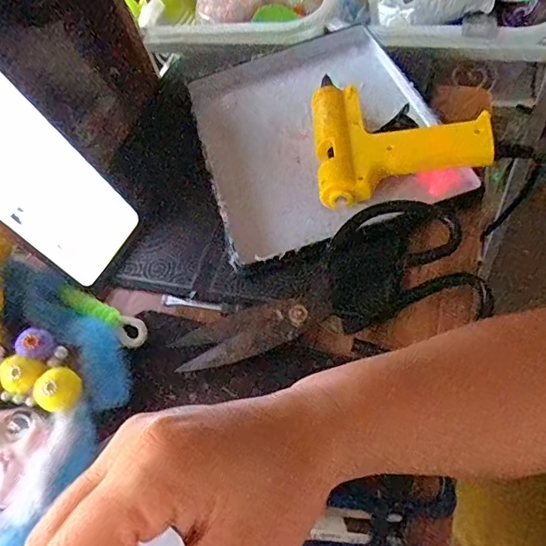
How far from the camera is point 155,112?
17.71 inches

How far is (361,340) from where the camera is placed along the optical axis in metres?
0.301

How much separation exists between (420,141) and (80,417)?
0.293 m

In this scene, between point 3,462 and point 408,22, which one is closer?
point 3,462

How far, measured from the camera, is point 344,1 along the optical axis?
51.9 centimetres

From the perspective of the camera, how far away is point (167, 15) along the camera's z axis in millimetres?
597

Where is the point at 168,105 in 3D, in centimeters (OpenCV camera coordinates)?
(-9.6, -15.5, 44.0)

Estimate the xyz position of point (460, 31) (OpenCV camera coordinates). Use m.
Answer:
(0.179, -0.230, 0.454)

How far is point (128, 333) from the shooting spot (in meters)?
0.331

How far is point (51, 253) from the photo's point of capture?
330 mm

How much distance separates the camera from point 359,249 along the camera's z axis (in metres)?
0.327

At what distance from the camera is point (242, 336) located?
31.0 centimetres

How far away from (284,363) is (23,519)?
167 mm

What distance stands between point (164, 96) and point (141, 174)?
0.086 metres

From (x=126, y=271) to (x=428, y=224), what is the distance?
225 millimetres

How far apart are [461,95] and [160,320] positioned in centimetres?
40.0

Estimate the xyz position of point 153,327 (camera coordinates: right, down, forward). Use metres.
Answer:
(-0.083, 0.038, 0.332)

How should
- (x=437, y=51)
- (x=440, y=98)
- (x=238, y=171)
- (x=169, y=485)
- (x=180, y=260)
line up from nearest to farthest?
1. (x=169, y=485)
2. (x=180, y=260)
3. (x=238, y=171)
4. (x=437, y=51)
5. (x=440, y=98)

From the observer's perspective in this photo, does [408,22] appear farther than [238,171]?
Yes

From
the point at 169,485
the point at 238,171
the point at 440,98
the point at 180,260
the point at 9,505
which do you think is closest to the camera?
the point at 169,485

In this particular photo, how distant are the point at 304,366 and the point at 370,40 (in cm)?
33.1

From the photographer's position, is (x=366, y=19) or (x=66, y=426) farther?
(x=366, y=19)

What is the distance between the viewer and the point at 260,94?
1.490 ft
